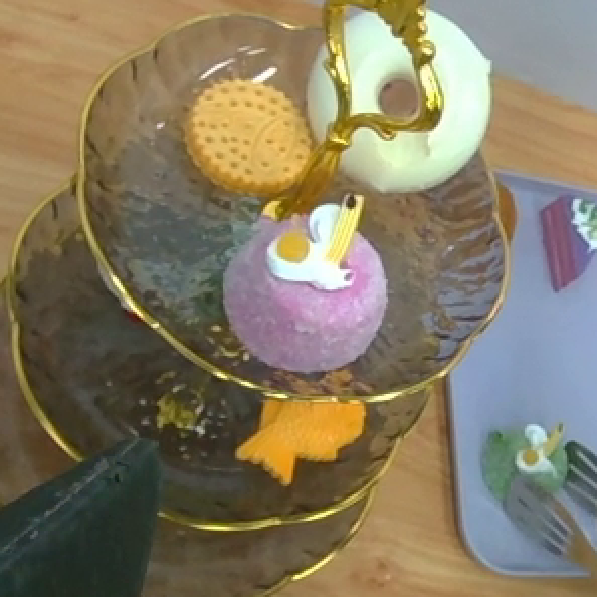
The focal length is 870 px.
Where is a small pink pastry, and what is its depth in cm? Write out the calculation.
Location: (304, 302)
Opposite edges: (226, 315), (383, 273)
Size in pixels = sqrt((383 - 226)**2 + (315 - 273)**2) = 163 px
True size ~ 5.5 cm
Distance = focal length * true size / size in pixels = 870 * 5.5 / 163 = 29.4 cm
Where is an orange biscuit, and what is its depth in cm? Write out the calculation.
Location: (244, 131)
Opposite edges: (185, 137), (308, 137)
Size in pixels = 308 - 185 = 123 px
True size ~ 4.6 cm
Distance = focal length * true size / size in pixels = 870 * 4.6 / 123 = 32.5 cm
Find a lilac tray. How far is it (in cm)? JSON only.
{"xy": [581, 362], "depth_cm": 64.5}
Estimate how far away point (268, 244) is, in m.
0.29
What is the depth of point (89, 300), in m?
0.39
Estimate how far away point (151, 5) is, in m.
0.61
